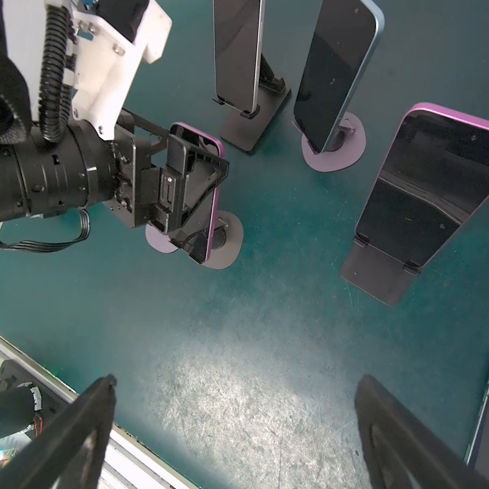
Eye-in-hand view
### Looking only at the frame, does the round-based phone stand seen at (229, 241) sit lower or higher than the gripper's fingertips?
Higher.

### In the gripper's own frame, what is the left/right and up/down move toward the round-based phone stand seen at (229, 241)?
Left 0.3 centimetres, then down 10.2 centimetres.

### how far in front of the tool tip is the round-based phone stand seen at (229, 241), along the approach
29.7 centimetres.

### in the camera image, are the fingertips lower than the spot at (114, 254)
Yes.

